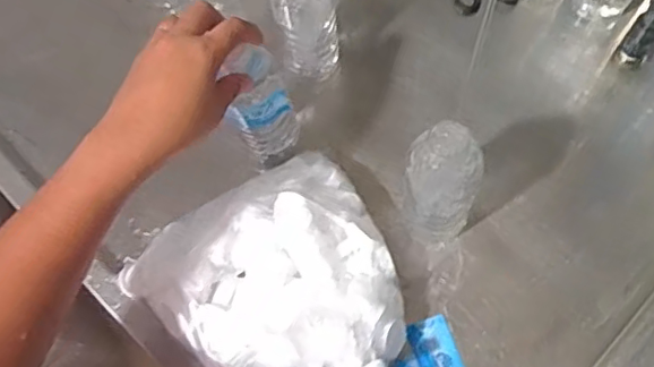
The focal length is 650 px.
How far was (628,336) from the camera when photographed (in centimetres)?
54.7

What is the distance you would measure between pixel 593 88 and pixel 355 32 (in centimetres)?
25.6

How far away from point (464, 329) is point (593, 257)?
0.136 m

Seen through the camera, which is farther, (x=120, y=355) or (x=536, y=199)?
(x=120, y=355)

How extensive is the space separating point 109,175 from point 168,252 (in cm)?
15.6

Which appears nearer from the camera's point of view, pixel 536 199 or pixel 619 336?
pixel 619 336

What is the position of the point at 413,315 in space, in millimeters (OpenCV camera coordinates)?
(77, 118, 573)

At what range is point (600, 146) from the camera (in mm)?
649

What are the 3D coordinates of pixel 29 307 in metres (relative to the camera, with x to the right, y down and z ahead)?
(-0.188, 0.078, 0.403)

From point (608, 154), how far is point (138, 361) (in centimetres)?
113.1

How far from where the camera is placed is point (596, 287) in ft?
1.867

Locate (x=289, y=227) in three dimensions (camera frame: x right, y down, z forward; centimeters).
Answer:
(-3.1, 3.6, 53.2)

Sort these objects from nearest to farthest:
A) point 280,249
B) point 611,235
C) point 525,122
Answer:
point 280,249, point 611,235, point 525,122

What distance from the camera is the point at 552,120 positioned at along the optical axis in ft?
2.179

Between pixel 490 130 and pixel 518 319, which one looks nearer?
pixel 518 319

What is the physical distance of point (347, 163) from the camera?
629mm

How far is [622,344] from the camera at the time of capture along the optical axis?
545 millimetres

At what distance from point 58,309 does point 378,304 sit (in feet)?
0.785

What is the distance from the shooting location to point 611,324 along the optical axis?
554 mm

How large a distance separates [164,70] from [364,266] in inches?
8.72

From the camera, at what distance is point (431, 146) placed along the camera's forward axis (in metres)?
0.454

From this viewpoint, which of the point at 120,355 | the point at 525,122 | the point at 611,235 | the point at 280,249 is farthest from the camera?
the point at 120,355

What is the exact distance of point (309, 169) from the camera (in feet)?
1.926
